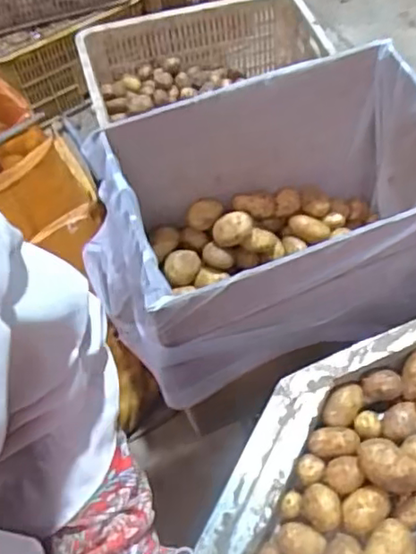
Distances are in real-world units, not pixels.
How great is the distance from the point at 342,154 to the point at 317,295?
29.4 centimetres

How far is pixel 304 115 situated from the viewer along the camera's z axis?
797 mm

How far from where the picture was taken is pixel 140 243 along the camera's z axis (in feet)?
2.10

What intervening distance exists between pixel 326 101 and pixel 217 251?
261 millimetres

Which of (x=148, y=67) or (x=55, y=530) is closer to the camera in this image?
(x=55, y=530)

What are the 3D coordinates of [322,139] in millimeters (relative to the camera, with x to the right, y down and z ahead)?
(163, -193, 822)

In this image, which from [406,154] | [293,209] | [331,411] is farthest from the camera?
[293,209]

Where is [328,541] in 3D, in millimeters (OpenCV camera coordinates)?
(116, 251, 551)

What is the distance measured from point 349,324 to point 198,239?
0.27 meters

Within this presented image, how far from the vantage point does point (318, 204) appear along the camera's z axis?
3.019ft

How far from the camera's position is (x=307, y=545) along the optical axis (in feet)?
1.80

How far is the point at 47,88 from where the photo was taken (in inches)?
79.64

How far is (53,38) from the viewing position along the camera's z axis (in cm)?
187.6

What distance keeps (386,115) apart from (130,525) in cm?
67.0

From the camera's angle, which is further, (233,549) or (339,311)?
(339,311)

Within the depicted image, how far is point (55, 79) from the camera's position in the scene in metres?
1.97

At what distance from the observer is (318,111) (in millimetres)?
805

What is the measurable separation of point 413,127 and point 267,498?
1.593 feet

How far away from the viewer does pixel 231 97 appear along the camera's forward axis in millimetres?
758

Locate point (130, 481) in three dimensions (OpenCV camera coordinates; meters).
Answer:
(-0.044, 0.119, 0.352)

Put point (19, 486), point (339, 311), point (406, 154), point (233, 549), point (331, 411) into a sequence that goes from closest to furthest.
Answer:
point (19, 486)
point (233, 549)
point (331, 411)
point (339, 311)
point (406, 154)

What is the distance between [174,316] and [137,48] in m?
1.04

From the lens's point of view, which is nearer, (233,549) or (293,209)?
(233,549)
